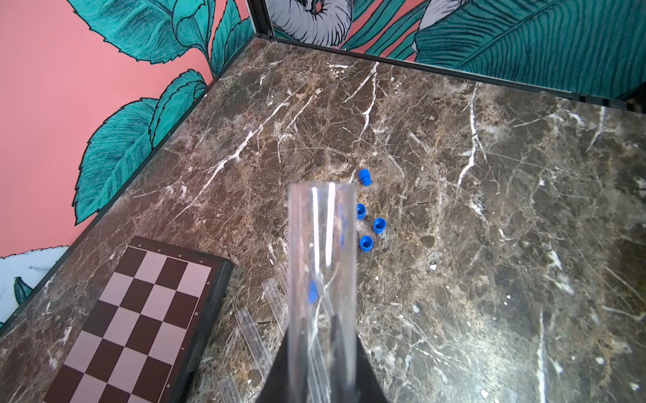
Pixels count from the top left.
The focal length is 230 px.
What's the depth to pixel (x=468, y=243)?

Close to 29.5 centimetres.

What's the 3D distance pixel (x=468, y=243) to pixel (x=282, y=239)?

Roughly 23.8 centimetres in a straight line.

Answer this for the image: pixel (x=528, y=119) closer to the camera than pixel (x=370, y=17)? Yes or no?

yes

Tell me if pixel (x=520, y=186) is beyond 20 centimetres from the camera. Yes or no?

yes

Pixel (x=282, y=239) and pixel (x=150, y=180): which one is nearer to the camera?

Pixel (x=282, y=239).

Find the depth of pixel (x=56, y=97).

30.3 centimetres or so.

